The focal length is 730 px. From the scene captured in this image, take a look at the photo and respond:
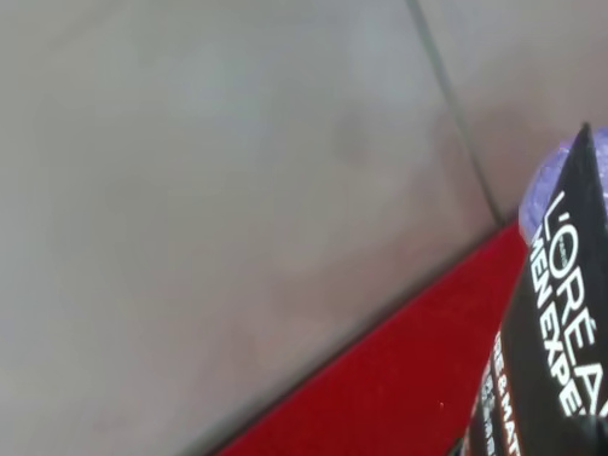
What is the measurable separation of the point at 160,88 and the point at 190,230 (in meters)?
0.063

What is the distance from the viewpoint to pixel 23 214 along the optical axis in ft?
0.825

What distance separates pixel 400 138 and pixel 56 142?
0.140 m

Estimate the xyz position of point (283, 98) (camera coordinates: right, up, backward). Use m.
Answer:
(-0.008, 0.048, -0.271)

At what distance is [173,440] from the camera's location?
1.194 ft

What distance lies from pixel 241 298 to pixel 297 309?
34 mm

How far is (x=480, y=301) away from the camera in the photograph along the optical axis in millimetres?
355

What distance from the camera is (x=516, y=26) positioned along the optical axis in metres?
0.305

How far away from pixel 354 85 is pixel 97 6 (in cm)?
10.1

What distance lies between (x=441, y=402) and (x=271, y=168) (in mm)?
137

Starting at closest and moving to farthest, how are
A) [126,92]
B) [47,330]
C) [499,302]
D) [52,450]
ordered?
[126,92] → [47,330] → [52,450] → [499,302]

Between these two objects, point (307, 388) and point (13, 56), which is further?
point (307, 388)

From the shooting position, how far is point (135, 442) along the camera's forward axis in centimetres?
35.0

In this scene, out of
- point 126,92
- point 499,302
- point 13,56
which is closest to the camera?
point 13,56

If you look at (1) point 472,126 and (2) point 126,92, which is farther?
(1) point 472,126

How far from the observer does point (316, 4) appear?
25.5 cm

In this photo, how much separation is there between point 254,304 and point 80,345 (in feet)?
0.247

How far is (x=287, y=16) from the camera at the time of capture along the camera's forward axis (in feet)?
0.828

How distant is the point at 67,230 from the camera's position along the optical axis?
0.263 metres

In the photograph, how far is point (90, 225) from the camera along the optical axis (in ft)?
0.872

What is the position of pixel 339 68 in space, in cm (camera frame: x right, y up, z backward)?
(1.3, 6.0, -27.5)

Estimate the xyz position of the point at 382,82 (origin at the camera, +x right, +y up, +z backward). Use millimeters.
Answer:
(31, 57, -288)
